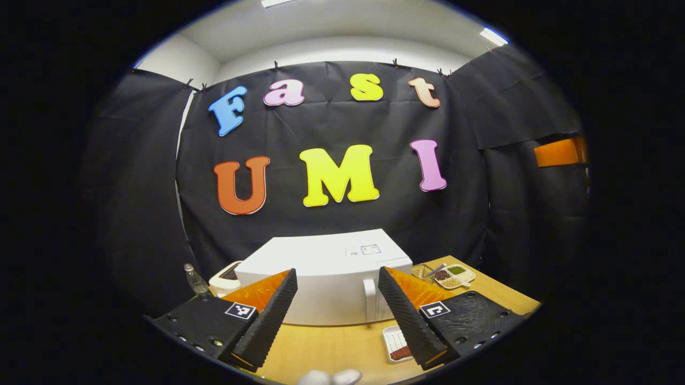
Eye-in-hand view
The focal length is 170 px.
| pixel (321, 148) depth estimate | 0.756 m |
| pixel (312, 195) depth estimate | 0.746 m |
| pixel (430, 306) depth estimate | 0.065 m |
| pixel (412, 127) depth estimate | 0.782 m |
| pixel (358, 190) depth estimate | 0.766 m |
